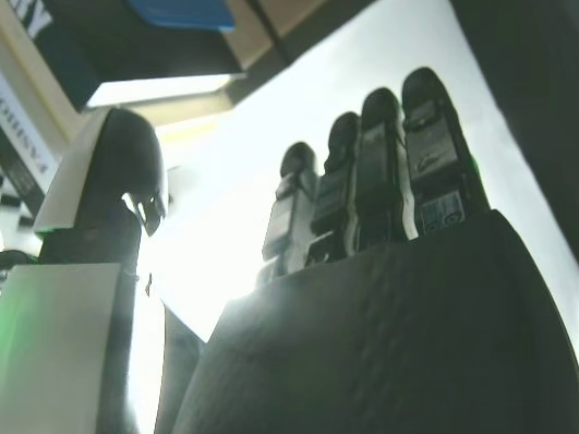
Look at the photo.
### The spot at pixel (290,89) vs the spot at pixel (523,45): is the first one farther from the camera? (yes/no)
yes

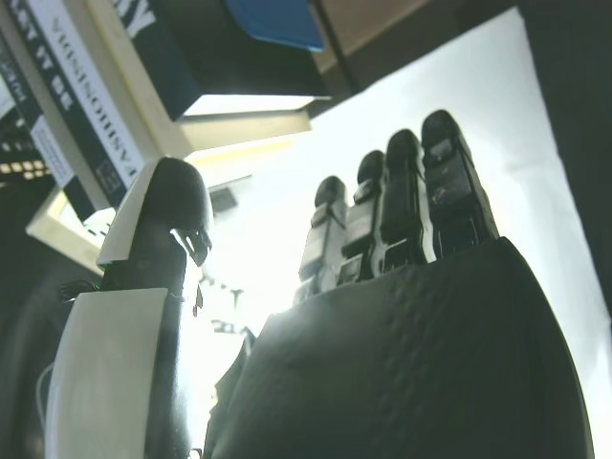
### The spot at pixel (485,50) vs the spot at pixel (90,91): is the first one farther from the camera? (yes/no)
yes

